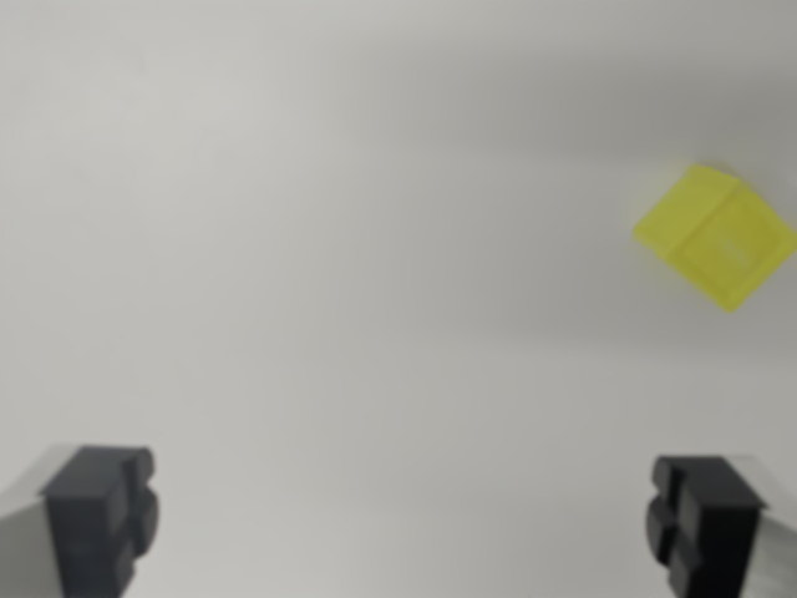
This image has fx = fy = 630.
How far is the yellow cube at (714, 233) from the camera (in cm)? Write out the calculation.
True size: about 7.2 cm
Opposite edges: (669, 191), (764, 279)
Apparent size = sqrt((764 - 669)^2 + (279 - 191)^2) = 129 px
Depth = focal length * true size / apparent size = 630 * 7.2 / 129 = 35.2 cm
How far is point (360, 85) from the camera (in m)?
0.361
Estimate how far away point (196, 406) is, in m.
0.429
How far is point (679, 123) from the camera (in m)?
0.367
